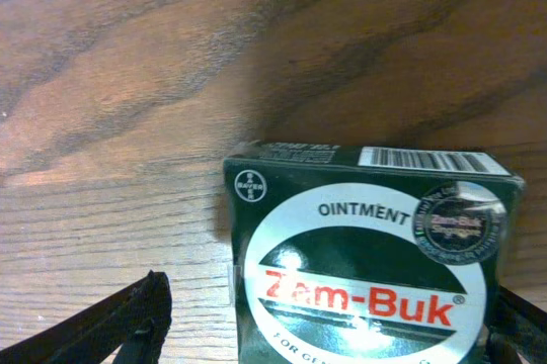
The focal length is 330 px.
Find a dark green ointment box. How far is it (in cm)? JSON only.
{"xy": [372, 225], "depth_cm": 7.1}
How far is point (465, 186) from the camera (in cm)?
6.5
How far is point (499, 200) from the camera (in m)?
0.065
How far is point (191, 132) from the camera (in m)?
0.101
